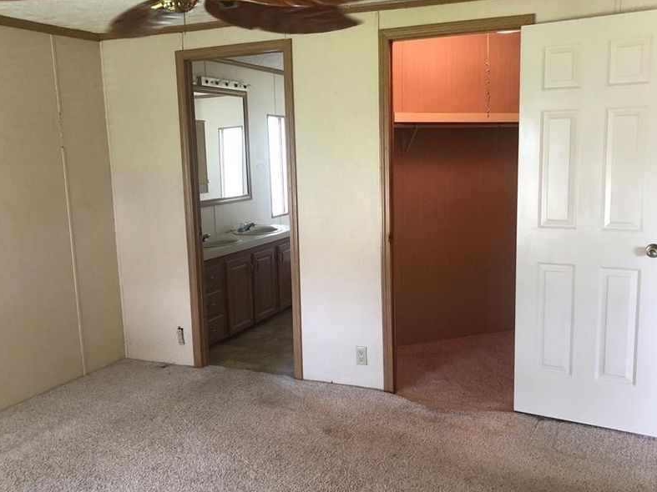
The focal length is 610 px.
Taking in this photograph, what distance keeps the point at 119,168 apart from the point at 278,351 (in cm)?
175

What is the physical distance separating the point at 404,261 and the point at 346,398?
4.32 ft

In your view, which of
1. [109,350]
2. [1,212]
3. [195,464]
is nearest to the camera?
[195,464]

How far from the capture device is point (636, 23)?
2.84 m

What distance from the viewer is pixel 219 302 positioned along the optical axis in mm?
4753

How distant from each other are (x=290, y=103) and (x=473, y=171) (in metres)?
1.72

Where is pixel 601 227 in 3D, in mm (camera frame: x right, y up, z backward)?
(1345, 92, -3000)

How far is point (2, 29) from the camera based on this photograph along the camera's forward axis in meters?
3.48

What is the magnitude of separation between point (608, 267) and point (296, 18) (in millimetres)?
1952

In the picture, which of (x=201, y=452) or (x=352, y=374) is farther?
(x=352, y=374)

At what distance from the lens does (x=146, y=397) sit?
371cm

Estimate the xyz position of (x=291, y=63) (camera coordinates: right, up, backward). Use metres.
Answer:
(-0.22, 1.09, -3.66)

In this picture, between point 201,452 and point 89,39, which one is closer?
point 201,452

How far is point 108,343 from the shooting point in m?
4.31

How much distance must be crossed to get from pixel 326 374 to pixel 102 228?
73.3 inches

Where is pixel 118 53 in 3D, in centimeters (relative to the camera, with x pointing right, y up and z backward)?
(-141, 129, -413)

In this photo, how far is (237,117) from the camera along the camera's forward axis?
18.2 ft

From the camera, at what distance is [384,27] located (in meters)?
3.42

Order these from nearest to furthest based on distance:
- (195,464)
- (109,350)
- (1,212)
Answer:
(195,464) → (1,212) → (109,350)

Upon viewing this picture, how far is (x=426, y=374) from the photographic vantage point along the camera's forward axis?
13.2ft

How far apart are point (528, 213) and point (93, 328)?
294cm

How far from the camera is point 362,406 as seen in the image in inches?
137

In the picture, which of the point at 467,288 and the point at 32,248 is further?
the point at 467,288
